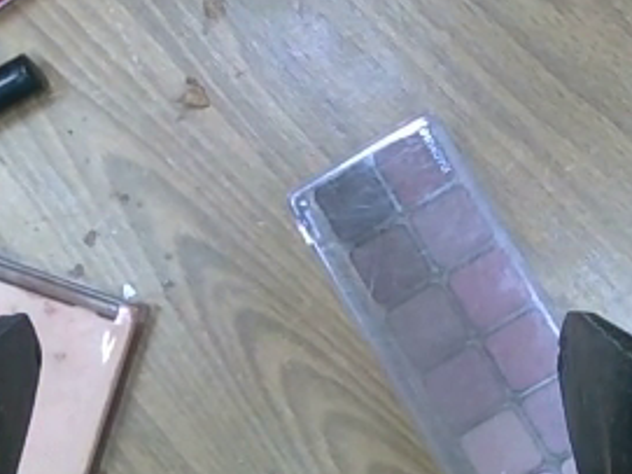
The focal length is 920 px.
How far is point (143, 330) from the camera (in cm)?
28.6
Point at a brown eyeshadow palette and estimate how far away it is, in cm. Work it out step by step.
Pixel: (399, 222)
Endpoints: (396, 391), (544, 307)
Size in pixels = sqrt((544 - 396)^2 + (391 - 307)^2) = 170 px
True size: about 5.0 cm
Depth = focal length * true size / size in pixels = 920 * 5.0 / 170 = 27.1 cm
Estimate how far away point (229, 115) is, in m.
0.29
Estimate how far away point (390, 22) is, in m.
0.28
